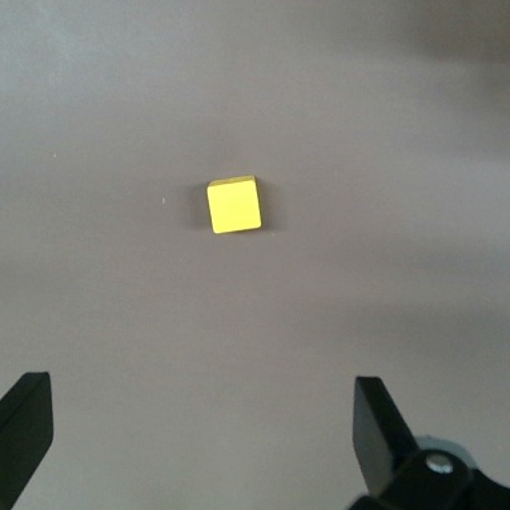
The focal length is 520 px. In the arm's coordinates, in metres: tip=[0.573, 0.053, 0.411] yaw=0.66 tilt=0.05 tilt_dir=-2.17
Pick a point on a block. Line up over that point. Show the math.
Block: pixel (233, 207)
Spot straight below the gripper: (243, 214)
Gap right in the picture ≈ -0.009 m
Gap up in the picture ≈ 0.008 m
Picture right, in the arm's axes = (cos(yaw), sin(yaw)) = (cos(0.66), sin(0.66)) = (0.790, 0.613)
Picture up, in the arm's axes = (-sin(yaw), cos(yaw)) = (-0.613, 0.790)
Move = gap right × picture right + gap up × picture up = -0.009 × (0.790, 0.613) + 0.008 × (-0.613, 0.790) = (-0.012, 0.001) m
New position = tip + move = (0.573, 0.053) + (-0.012, 0.001) = (0.561, 0.054) m
Distance to move = √((-0.012)² + 0.001²) = 0.012 m
Lined up before the move (within 0.02 m)? 0.012 < 0.02, so yes
